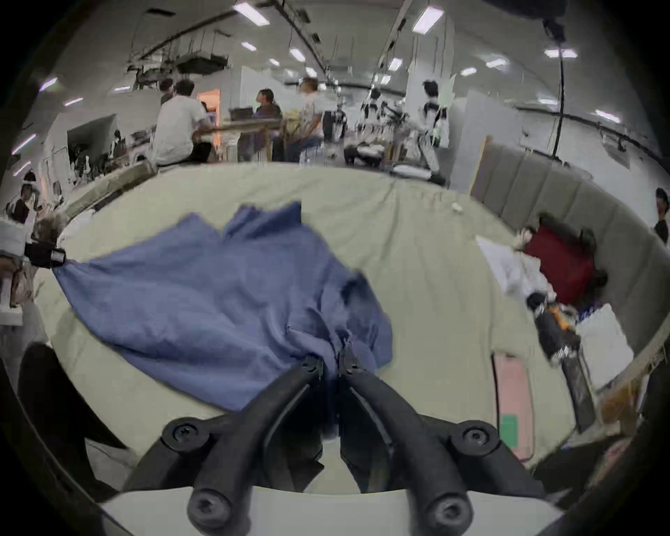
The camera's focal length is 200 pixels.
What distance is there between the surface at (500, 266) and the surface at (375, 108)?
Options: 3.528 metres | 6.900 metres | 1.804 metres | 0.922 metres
3.528 metres
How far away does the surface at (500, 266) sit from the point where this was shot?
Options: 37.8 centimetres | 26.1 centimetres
37.8 centimetres
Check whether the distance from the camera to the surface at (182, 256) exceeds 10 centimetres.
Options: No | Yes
Yes
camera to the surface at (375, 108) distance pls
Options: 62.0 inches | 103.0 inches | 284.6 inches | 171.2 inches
103.0 inches
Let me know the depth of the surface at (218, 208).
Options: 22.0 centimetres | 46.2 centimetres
46.2 centimetres
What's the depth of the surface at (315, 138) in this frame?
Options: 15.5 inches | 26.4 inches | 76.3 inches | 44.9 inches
76.3 inches
